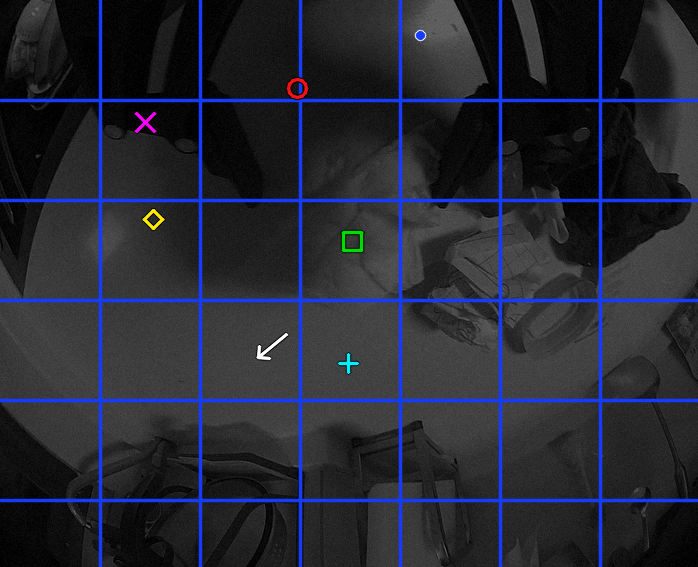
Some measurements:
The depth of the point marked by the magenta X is 5.7 cm.
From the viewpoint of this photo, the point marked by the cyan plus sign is 19.1 cm away.
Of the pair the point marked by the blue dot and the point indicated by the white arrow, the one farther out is the point indicated by the white arrow.
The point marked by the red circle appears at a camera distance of 9.4 cm.
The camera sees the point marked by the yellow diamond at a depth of 12.3 cm.
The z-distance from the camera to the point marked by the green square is 12.3 cm.
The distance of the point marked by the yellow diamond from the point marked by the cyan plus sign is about 15.8 cm.
